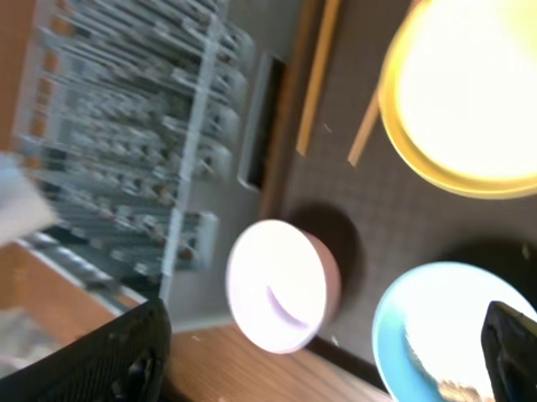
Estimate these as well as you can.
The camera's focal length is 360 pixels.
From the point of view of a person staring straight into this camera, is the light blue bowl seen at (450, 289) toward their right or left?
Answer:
left
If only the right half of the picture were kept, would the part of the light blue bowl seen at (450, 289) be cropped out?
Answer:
no
